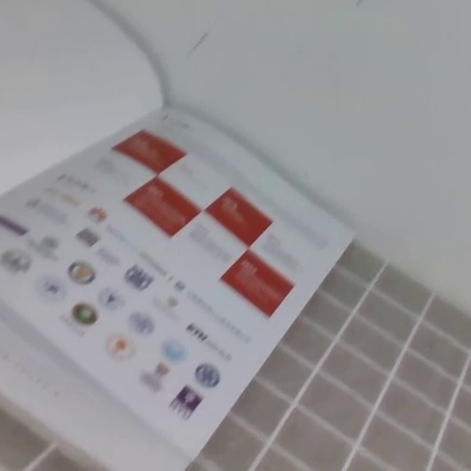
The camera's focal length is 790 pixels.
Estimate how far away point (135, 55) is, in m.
0.70
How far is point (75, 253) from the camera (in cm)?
51.5
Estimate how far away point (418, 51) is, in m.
0.61
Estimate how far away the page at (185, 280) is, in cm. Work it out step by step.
True size ≈ 20.4 cm
Edges: (41, 176), (275, 345)
Size in the image = √((275 - 41)² + (345 - 176)²) = 289 px
Distance from the camera = focal length × true size / size in the image = 790 × 20.4 / 289 = 55.8 cm
